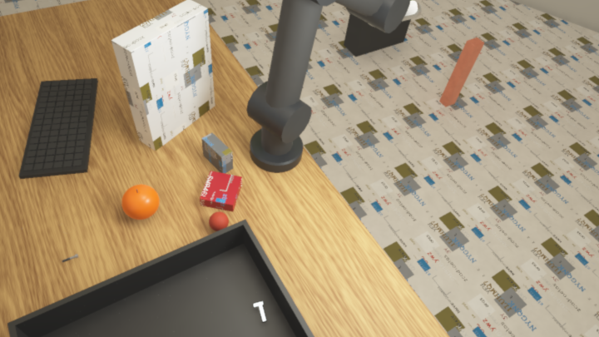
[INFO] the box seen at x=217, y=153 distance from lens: 938 millimetres.
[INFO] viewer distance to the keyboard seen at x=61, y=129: 999 millimetres.
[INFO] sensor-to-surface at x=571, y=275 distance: 1749 millimetres.
